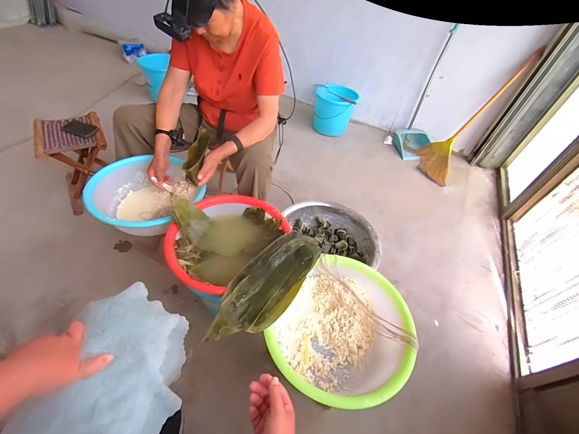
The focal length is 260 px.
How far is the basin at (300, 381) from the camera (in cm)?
65.6
